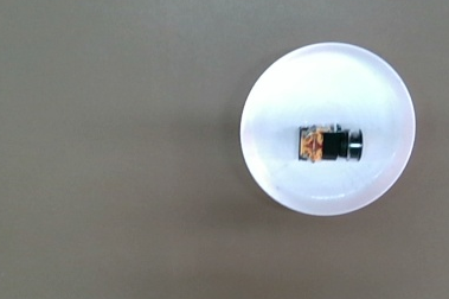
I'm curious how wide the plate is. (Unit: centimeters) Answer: 18.3
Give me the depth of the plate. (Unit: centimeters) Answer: 48.3
